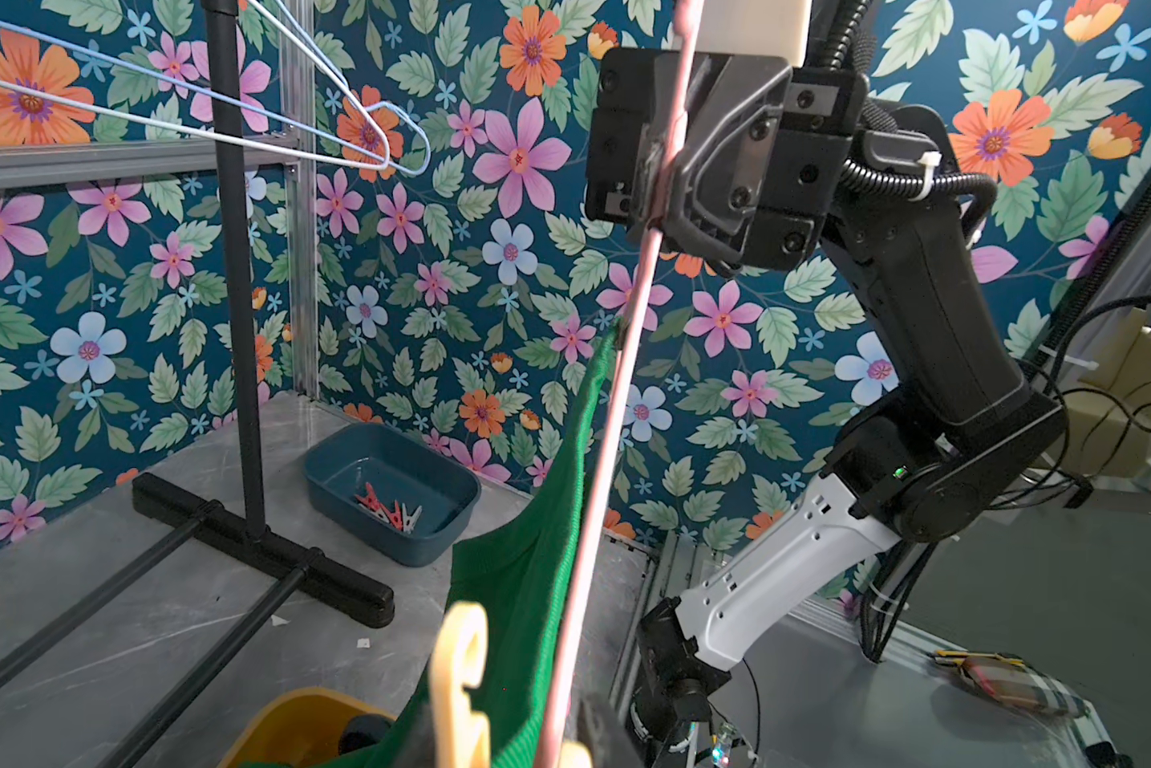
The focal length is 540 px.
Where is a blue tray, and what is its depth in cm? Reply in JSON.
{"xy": [436, 469], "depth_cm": 84.4}
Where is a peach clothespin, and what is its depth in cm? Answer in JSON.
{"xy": [460, 734], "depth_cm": 6.8}
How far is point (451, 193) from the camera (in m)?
0.786
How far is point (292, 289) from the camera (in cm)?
95.0
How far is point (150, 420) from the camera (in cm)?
78.5
